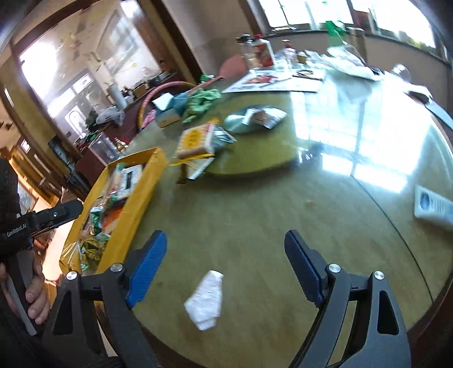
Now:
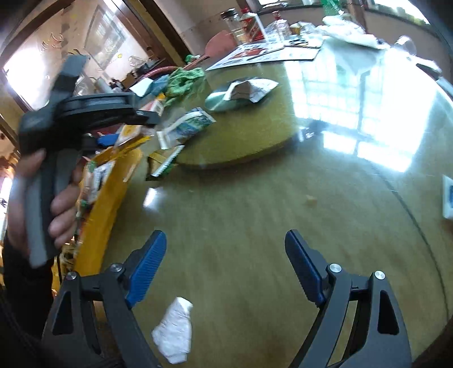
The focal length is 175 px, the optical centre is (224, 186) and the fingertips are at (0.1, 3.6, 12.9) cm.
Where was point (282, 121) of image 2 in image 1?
[290, 144]
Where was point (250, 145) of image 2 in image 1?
[264, 161]
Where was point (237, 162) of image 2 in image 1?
[253, 174]
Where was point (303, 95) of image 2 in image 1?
[306, 123]
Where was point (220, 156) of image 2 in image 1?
[238, 168]
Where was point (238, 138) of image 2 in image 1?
[253, 155]
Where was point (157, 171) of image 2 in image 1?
[192, 175]
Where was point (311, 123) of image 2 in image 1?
[312, 146]
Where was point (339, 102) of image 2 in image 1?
[338, 129]
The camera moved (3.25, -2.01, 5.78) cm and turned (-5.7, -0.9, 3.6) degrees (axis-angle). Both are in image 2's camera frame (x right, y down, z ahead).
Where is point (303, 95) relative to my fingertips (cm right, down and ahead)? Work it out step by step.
In image 1: (306, 123)
Lens distortion: too large to triangulate
Estimated depth ≈ 20.9 cm
Right of the camera ≈ 11.5 cm
Down from the camera ≈ -13.3 cm
Offset = (right, down, depth) − fingertips = (11.5, -13.3, 20.9) − (0.1, 3.6, 12.9) = (11.4, -16.9, 8.0) cm
Between the fingers? no
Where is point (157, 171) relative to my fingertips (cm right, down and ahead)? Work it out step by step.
In image 1: (192, 175)
Lens distortion: too large to triangulate
Estimated depth ≈ 18.3 cm
Right of the camera ≈ -7.4 cm
Down from the camera ≈ -1.8 cm
Offset = (right, down, depth) − fingertips = (-7.4, -1.8, 18.3) − (0.1, 3.6, 12.9) = (-7.5, -5.4, 5.4) cm
Between the fingers? no
